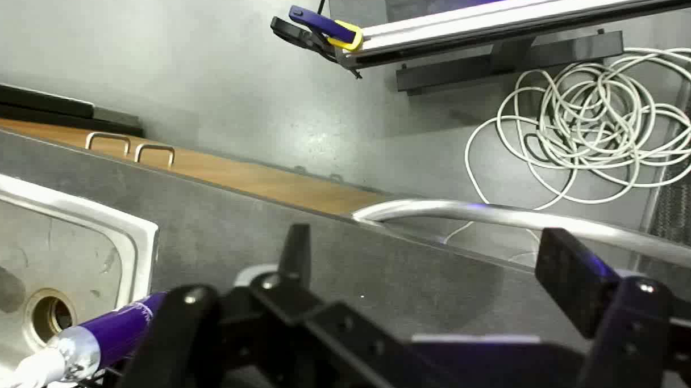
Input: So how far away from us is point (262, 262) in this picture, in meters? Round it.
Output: Roughly 0.47 m.
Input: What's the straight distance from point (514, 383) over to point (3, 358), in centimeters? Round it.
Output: That's roughly 97 cm.
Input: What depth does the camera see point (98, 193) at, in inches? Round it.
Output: Close to 21 in.
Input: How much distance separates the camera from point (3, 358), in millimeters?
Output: I'd say 755 mm.
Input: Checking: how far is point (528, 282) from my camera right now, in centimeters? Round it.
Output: Approximately 40 cm.
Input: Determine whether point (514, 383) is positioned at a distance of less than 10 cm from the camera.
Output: Yes
